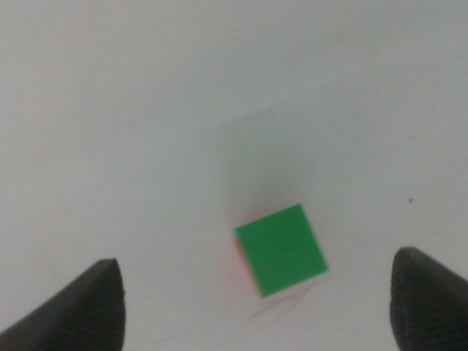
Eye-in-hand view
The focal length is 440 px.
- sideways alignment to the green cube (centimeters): right by 1.8
